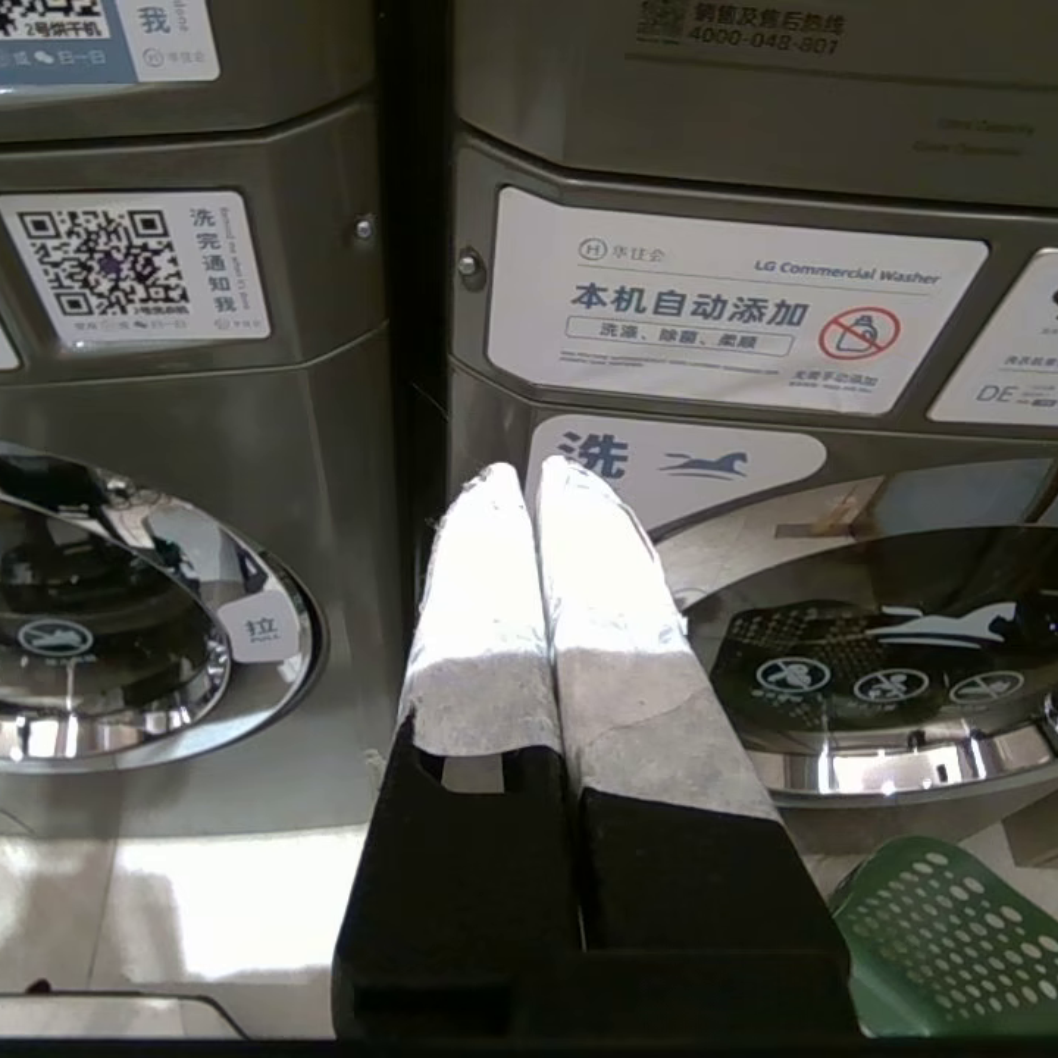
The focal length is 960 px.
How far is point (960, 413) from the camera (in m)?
0.446
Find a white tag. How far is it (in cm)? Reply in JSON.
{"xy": [654, 306], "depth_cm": 40.3}
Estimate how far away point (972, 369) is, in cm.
42.0
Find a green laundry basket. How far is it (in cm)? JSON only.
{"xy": [973, 967], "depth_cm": 97.5}
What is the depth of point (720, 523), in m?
0.539
